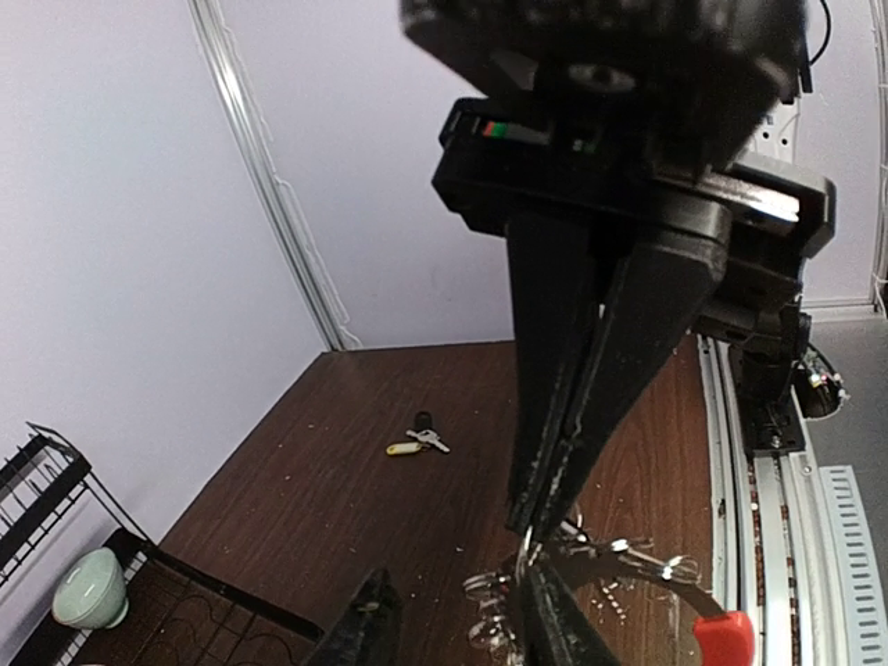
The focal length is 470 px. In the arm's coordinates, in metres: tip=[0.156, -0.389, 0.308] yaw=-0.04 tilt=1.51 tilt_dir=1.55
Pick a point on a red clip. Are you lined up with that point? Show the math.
Red clip: pixel (726, 637)
Where the gripper would land if it went straight down: below the picture
Gap right in the picture ≈ 0.062 m
Gap up in the picture ≈ -0.012 m (as if seen from straight overhead; perspective puts the point's pixel above the landing spot)
Picture right, in the arm's axes = (cos(yaw), sin(yaw)) = (cos(-0.04), sin(-0.04)) = (0.999, -0.040)
Picture up, in the arm's axes = (-sin(yaw), cos(yaw)) = (0.040, 0.999)
Move = gap right × picture right + gap up × picture up = 0.062 × (0.999, -0.040) + (-0.012) × (0.040, 0.999) = (0.061, -0.014) m
New position = tip + move = (0.156, -0.389) + (0.061, -0.014) = (0.217, -0.403) m
Distance to move = √(0.061² + (-0.014)²) = 0.063 m
Lined up (within 0.02 m)? 0.063 ≥ 0.02, so no
